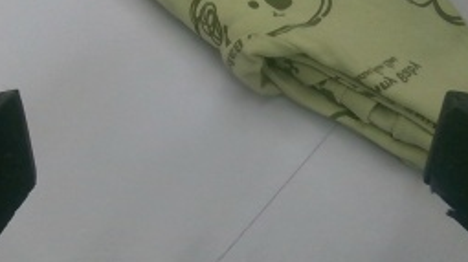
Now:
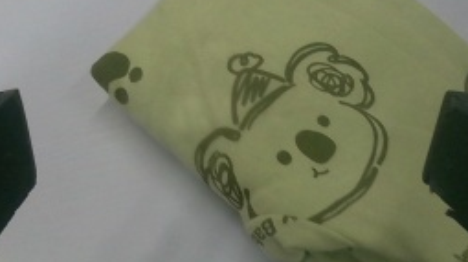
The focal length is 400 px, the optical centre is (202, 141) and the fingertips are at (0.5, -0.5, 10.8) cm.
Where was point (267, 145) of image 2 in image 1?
out of view
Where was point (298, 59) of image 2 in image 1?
out of view
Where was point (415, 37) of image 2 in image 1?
out of view
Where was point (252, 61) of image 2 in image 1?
out of view
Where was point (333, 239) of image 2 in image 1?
[282, 45]
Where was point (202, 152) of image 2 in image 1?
[196, 5]
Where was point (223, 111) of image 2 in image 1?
out of view
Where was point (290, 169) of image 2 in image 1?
[257, 11]
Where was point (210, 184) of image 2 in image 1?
[200, 30]
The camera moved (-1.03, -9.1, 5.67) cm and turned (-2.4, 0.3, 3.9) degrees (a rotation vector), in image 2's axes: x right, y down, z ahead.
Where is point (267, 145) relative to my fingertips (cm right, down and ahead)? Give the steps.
Match in image 1: out of view, so can't triangulate
Depth ≈ 15.6 cm
Right of the camera = (x - centre x) · depth / focal length = (267 - 202) · 15.6 / 400 = 2.5 cm
Down from the camera = (y - centre y) · depth / focal length = (145 - 141) · 15.6 / 400 = 0.2 cm
Offset = (right, down, depth) - fingertips = (2.5, 0.2, 15.6) - (0.5, -0.5, 10.8) = (2.0, 0.7, 4.8) cm
Would closing now pinch that exact spot? no
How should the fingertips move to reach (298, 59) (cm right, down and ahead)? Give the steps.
Match in image 1: out of view, so can't triangulate
Depth ≈ 17.2 cm
Right of the camera = (x - centre x) · depth / focal length = (298 - 202) · 17.2 / 400 = 4.1 cm
Down from the camera = (y - centre y) · depth / focal length = (59 - 141) · 17.2 / 400 = -3.5 cm
Offset = (right, down, depth) - fingertips = (4.1, -3.5, 17.2) - (0.5, -0.5, 10.8) = (3.6, -3.0, 6.4) cm
Would closing now pinch that exact spot? no
